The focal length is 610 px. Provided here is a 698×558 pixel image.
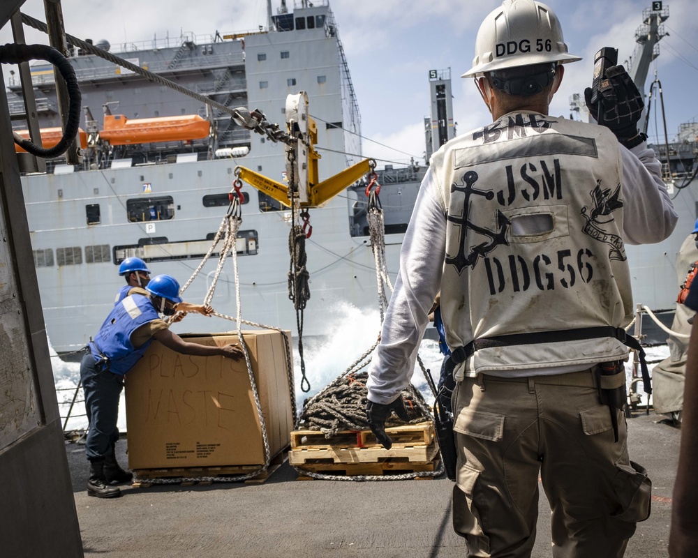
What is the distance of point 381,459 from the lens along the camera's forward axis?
4652 mm

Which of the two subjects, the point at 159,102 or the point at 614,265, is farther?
the point at 159,102

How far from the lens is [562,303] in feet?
5.76

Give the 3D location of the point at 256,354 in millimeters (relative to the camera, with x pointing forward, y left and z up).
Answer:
(4867, 742, -608)

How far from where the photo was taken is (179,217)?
19.9 meters

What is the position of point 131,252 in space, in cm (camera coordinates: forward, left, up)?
(2012, 721, 89)

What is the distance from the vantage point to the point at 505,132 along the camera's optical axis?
1853 mm

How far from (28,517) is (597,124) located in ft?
7.14

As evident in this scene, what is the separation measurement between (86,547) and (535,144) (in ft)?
10.9

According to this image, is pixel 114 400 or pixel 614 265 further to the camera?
pixel 114 400

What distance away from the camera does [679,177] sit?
20.4 m

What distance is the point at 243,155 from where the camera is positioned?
20.3 m

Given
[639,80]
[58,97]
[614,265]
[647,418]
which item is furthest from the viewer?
[639,80]

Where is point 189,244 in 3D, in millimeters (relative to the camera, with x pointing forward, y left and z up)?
(19703, 5181, 1122)

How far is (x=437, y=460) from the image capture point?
4.80 meters

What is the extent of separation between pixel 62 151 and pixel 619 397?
6.54 ft

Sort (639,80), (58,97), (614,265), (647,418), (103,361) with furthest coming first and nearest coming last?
(639,80)
(647,418)
(103,361)
(58,97)
(614,265)

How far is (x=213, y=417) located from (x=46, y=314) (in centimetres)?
1791

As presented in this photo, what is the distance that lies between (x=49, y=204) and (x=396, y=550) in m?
20.5

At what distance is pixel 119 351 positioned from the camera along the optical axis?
4773 millimetres

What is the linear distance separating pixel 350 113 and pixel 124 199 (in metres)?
8.54

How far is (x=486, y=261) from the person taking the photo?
181 cm

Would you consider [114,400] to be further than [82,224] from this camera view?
No
